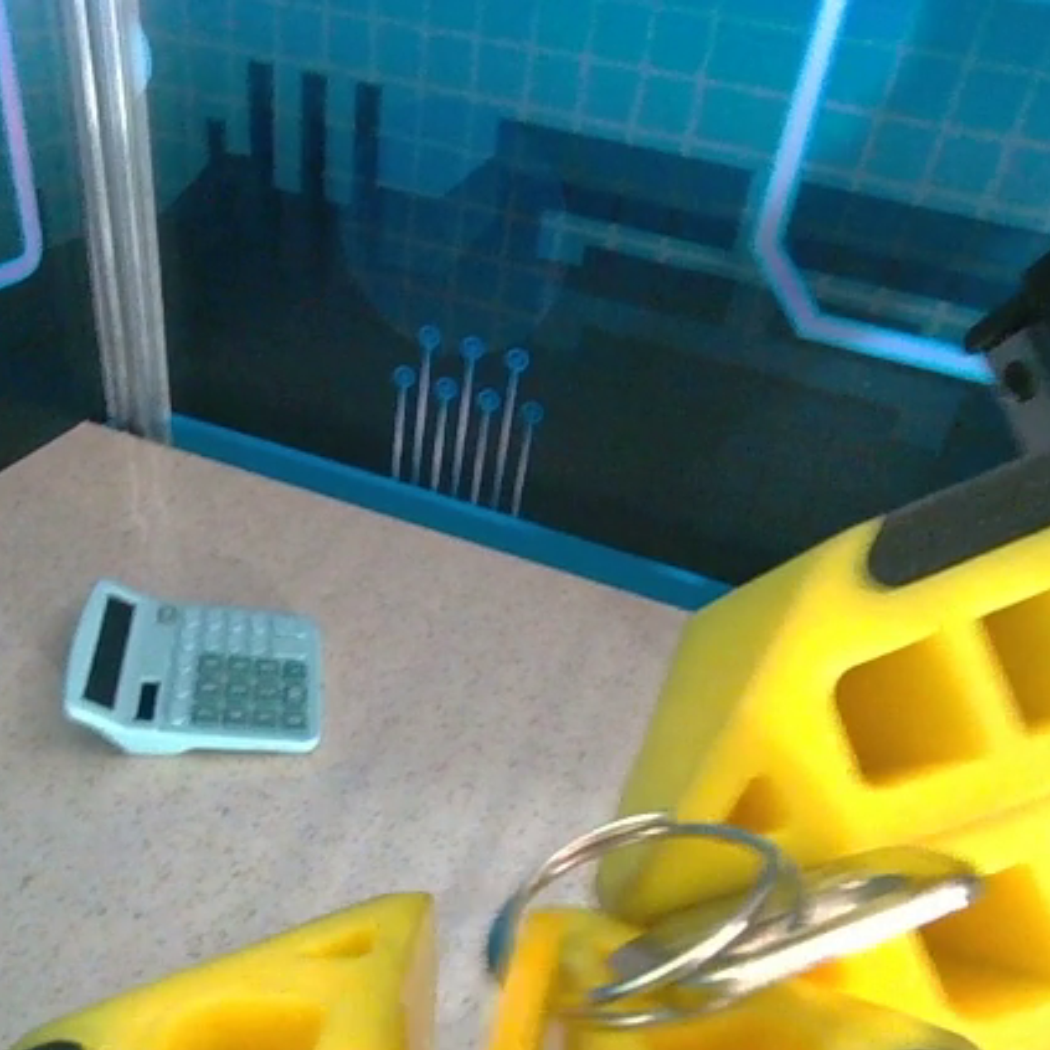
> Would you say the pale calculator seen at 197,671 is wider than 30 cm? Write 1 for yes and 0 for no.
0
> How distant is the grey metal key seen at 875,917 from the pale calculator seen at 197,671?
about 55.1 cm
> What's farther from the viewpoint: the pale calculator seen at 197,671 or the grey metal key seen at 875,917?
the pale calculator
